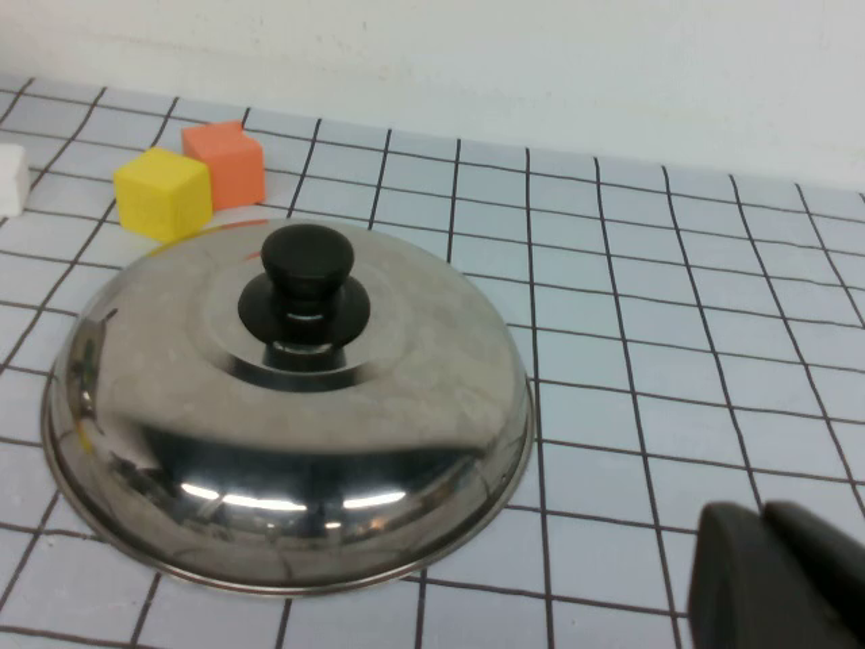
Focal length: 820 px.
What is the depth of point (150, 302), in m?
0.351
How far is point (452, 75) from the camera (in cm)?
55.8
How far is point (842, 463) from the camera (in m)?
0.403
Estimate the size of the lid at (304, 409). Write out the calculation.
Real size ≈ 20.9 cm
Opposite edges: (51, 385), (531, 431)
Size in pixels = √((531 − 51)² + (431 − 385)²) = 482 px
